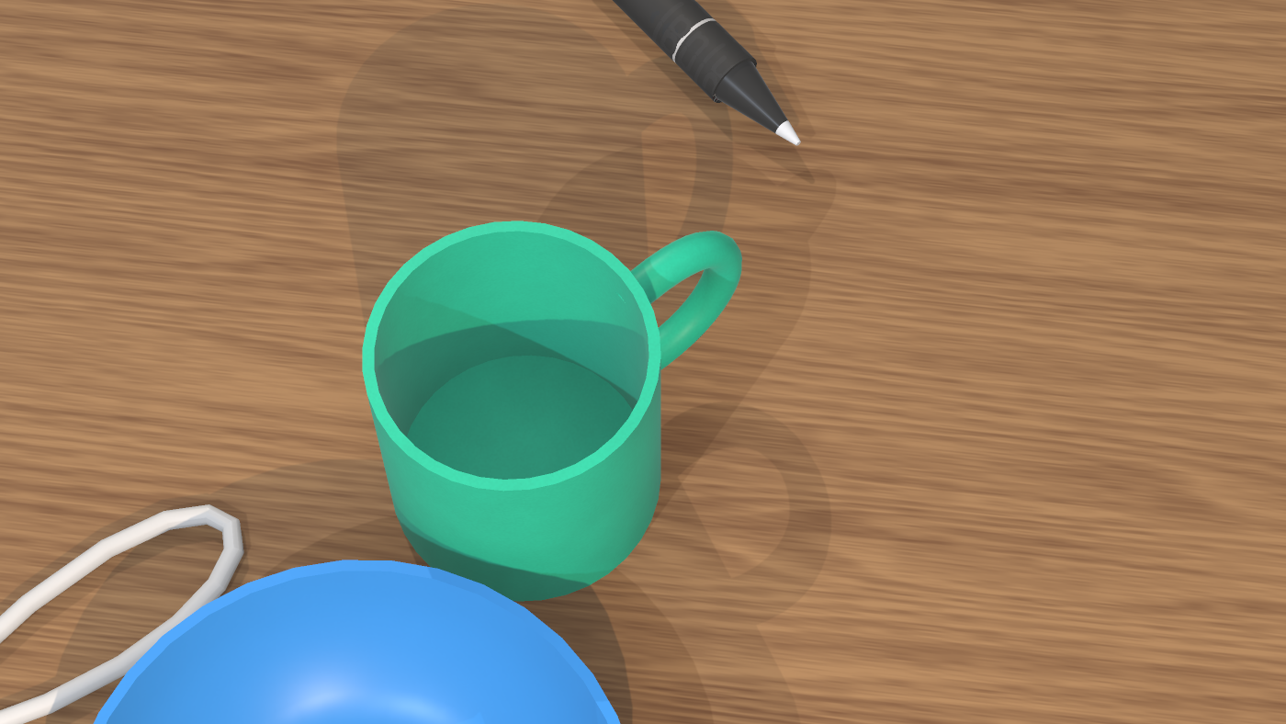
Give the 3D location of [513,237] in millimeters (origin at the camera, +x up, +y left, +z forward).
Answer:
(32, 33, 687)

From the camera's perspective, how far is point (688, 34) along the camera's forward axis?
0.78 metres

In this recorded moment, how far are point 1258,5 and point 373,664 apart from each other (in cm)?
33.3

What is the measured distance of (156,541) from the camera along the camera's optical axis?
732 mm

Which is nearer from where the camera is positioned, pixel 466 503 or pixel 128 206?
pixel 466 503

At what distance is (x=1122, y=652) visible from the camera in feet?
2.35

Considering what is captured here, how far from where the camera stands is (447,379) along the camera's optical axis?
2.450 feet

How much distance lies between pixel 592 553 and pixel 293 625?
3.17 inches

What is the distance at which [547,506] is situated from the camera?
2.186 feet

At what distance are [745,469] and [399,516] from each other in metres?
0.10

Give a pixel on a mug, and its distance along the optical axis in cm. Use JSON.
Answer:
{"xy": [531, 397], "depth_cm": 74.6}

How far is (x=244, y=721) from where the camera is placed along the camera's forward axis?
69.9 cm

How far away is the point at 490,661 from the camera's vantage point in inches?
27.35

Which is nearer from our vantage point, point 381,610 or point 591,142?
point 381,610

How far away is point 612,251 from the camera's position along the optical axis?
0.77m

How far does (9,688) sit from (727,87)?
10.37 inches

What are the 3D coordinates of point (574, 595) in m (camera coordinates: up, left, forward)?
(-0.063, 0.019, 0.725)

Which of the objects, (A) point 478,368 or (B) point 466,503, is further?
(A) point 478,368
